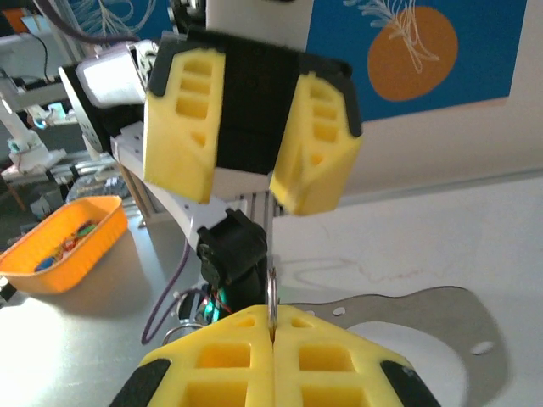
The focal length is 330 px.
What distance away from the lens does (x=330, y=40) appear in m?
0.59

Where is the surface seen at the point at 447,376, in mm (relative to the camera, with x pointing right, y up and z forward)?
(197, -191, 365)

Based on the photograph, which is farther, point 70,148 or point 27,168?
point 70,148

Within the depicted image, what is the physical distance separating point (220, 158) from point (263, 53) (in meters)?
0.06

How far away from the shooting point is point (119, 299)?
1.846ft

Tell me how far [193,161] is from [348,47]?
23.11 inches

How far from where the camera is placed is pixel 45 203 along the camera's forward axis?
97.84 inches

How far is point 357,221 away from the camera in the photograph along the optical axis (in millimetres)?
620

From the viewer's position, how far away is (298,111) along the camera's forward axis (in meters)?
0.13

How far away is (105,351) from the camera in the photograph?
0.48 meters

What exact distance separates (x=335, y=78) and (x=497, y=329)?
1.343 ft

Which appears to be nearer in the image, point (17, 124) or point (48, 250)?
point (48, 250)

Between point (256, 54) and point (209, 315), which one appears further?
point (209, 315)

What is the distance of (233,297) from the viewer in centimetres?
45.3

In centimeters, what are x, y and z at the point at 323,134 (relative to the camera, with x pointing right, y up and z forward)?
(2.0, 2.6, 12.5)

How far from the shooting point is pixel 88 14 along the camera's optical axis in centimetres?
58.2

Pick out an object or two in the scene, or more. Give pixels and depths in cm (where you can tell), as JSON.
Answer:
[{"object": "keyring", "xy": [271, 288]}, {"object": "orange bin", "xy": [61, 242], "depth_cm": 72.5}]

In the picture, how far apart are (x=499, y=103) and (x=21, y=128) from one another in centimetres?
134.3
